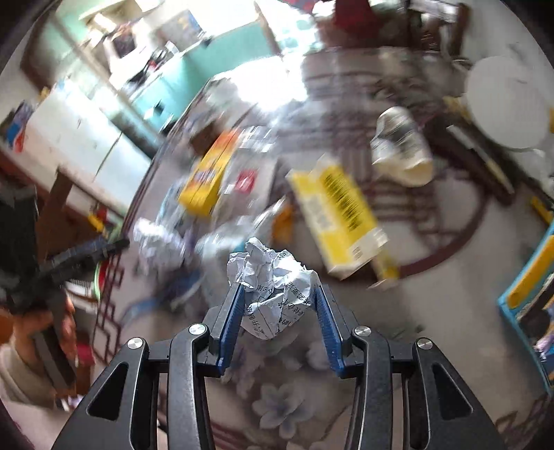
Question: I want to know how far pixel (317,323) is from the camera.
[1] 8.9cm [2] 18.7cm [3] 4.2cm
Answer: 2

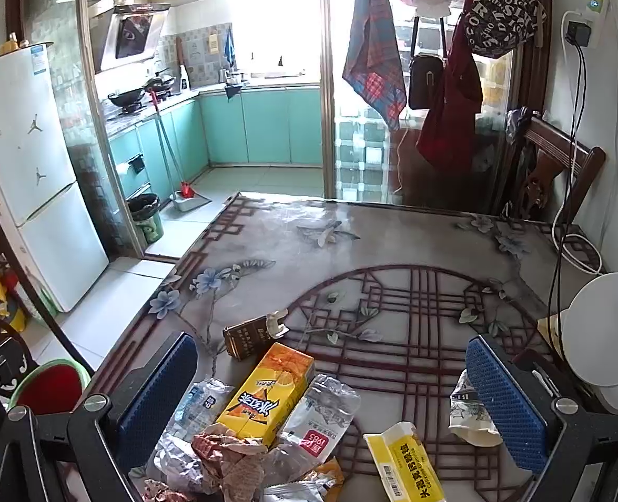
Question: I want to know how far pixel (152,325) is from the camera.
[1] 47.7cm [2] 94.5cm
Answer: 1

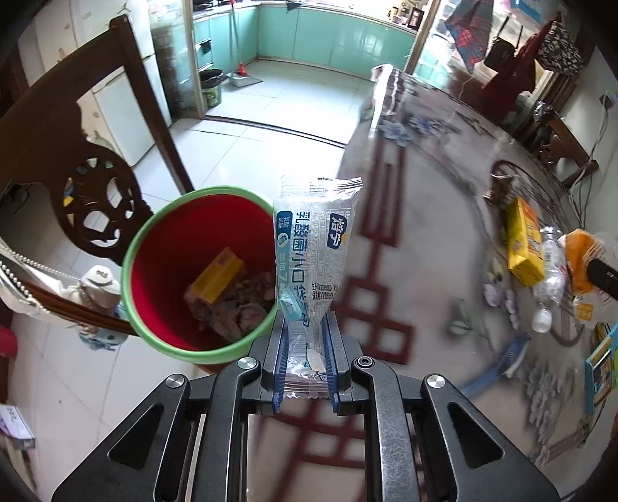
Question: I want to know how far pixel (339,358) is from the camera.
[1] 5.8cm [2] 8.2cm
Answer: 2

